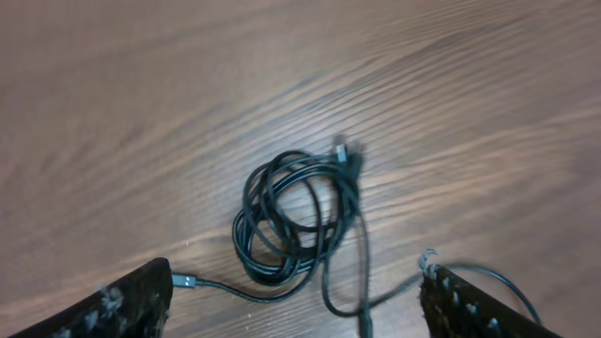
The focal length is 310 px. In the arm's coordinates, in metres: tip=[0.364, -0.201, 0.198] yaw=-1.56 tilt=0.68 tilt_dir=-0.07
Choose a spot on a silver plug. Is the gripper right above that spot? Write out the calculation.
Silver plug: pixel (185, 281)
Spot straight below the gripper: (287, 251)
Offset right in the picture ≈ -0.090 m
Offset up in the picture ≈ -0.028 m
Picture right, in the arm's axes = (cos(yaw), sin(yaw)) = (cos(-1.56), sin(-1.56)) = (0.011, -1.000)
Picture up, in the arm's axes = (-sin(yaw), cos(yaw)) = (1.000, 0.011)
Move = offset right * picture right + offset up * picture up = -0.090 * (0.011, -1.000) + (-0.028) * (1.000, 0.011) = (-0.029, 0.090) m
Target = tip + move = (0.364, -0.201) + (-0.029, 0.090) = (0.335, -0.111) m
Length of the move = sqrt((-0.029)^2 + 0.090^2) = 0.095 m
Lined up (within 0.02 m)? 0.095 >= 0.02, so no
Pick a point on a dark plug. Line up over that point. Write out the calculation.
Dark plug: pixel (353, 161)
Spot straight below the gripper: (287, 251)
Offset right in the picture ≈ 0.063 m
Offset up in the picture ≈ 0.083 m
Picture right, in the arm's axes = (cos(yaw), sin(yaw)) = (cos(-1.56), sin(-1.56)) = (0.011, -1.000)
Picture up, in the arm's axes = (-sin(yaw), cos(yaw)) = (1.000, 0.011)
Move = offset right * picture right + offset up * picture up = 0.063 * (0.011, -1.000) + 0.083 * (1.000, 0.011) = (0.084, -0.062) m
Target = tip + move = (0.364, -0.201) + (0.084, -0.062) = (0.448, -0.263) m
Length of the move = sqrt(0.084^2 + (-0.062)^2) = 0.104 m
Lined up to begin with (within 0.02 m)? 0.104 >= 0.02, so no
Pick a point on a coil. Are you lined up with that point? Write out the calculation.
Coil: pixel (292, 225)
Spot straight below the gripper: (287, 251)
Offset right in the picture ≈ 0.004 m
Offset up in the picture ≈ 0.022 m
Picture right, in the arm's axes = (cos(yaw), sin(yaw)) = (cos(-1.56), sin(-1.56)) = (0.011, -1.000)
Picture up, in the arm's axes = (-sin(yaw), cos(yaw)) = (1.000, 0.011)
Move = offset right * picture right + offset up * picture up = 0.004 * (0.011, -1.000) + 0.022 * (1.000, 0.011) = (0.022, -0.004) m
Target = tip + move = (0.364, -0.201) + (0.022, -0.004) = (0.386, -0.205) m
Length of the move = sqrt(0.022^2 + (-0.004)^2) = 0.022 m
Lined up (within 0.02 m)? 0.022 >= 0.02, so no
